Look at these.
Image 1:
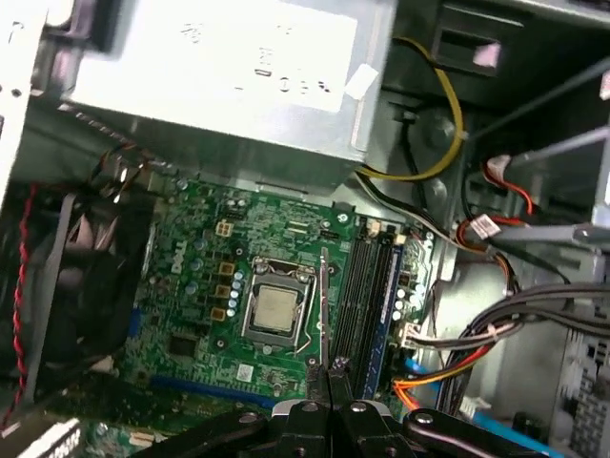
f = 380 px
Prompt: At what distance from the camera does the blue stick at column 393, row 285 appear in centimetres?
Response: 29.4cm.

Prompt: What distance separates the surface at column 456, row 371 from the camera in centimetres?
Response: 25.8cm.

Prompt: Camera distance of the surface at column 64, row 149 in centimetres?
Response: 19.5cm.

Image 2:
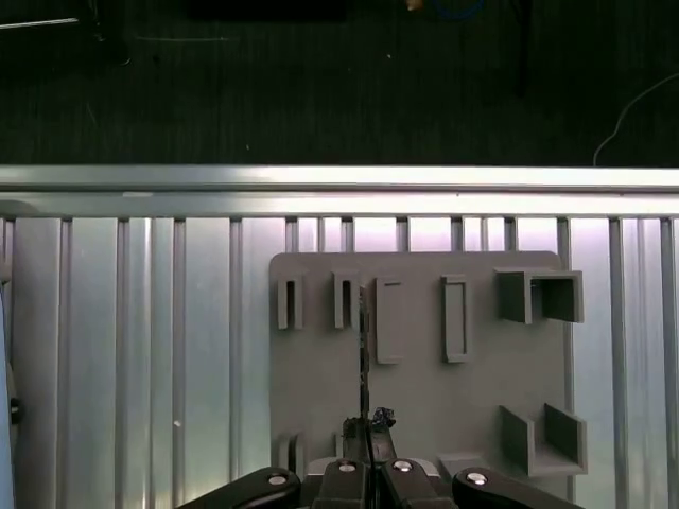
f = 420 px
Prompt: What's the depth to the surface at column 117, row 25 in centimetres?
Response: 110.0cm.

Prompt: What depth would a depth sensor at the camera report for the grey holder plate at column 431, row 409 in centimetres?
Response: 29.2cm.

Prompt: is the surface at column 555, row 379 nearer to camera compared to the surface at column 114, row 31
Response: Yes.

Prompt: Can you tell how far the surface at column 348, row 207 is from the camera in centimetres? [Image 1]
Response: 31.8cm.

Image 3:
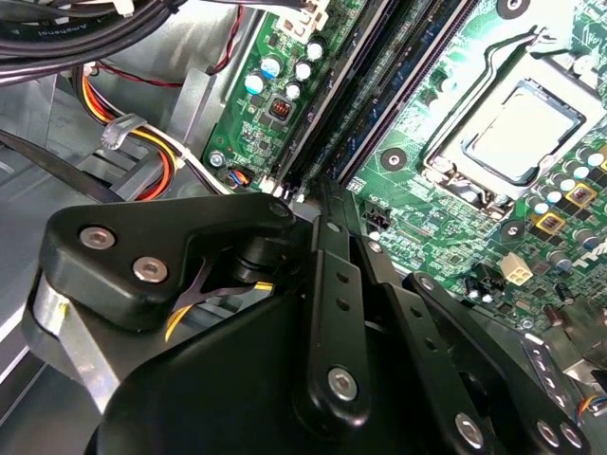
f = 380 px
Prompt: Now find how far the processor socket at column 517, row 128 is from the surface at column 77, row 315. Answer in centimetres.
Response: 17.3cm.

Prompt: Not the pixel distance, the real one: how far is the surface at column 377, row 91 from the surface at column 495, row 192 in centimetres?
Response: 7.6cm.

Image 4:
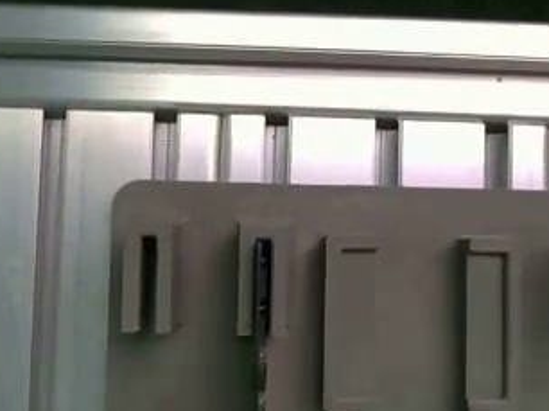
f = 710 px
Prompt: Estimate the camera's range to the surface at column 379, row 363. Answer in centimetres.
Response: 24.5cm.

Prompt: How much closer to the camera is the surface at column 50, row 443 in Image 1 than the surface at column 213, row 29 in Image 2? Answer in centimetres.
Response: 86.3cm.

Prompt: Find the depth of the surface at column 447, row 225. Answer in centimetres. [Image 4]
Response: 24.8cm.

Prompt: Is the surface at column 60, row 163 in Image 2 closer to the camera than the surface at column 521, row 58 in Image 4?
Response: No.

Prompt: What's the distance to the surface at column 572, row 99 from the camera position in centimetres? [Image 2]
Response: 115.9cm.

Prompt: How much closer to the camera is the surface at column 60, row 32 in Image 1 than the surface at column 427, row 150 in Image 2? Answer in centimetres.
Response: 97.5cm.

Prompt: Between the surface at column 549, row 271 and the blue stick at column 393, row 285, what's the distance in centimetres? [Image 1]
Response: 10.5cm.

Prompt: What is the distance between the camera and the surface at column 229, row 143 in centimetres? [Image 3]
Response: 18.1cm.

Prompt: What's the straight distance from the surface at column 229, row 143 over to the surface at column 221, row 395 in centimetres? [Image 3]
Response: 13.9cm.

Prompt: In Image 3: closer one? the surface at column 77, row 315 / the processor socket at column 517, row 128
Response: The surface at column 77, row 315.

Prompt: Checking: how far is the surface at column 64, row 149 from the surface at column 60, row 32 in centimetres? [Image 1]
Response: 6.4cm.

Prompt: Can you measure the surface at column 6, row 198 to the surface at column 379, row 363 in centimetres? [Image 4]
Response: 14.2cm.

